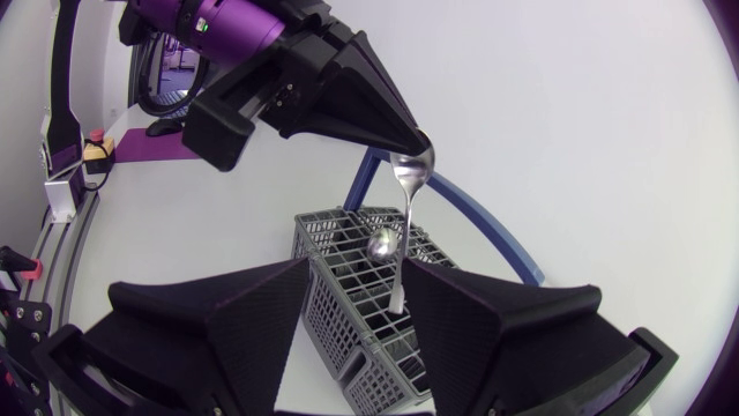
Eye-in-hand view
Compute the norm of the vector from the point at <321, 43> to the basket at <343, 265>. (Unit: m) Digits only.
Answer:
0.184
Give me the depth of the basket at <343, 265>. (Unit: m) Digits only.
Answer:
0.231
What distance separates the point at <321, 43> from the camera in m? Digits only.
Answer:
0.103
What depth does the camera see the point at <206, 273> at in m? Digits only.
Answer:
0.301
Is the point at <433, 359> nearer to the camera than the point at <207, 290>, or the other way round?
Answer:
point at <207, 290>
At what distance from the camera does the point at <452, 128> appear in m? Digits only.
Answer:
0.747
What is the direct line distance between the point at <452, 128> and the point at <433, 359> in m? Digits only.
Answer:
0.760
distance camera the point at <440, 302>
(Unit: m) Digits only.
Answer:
0.078
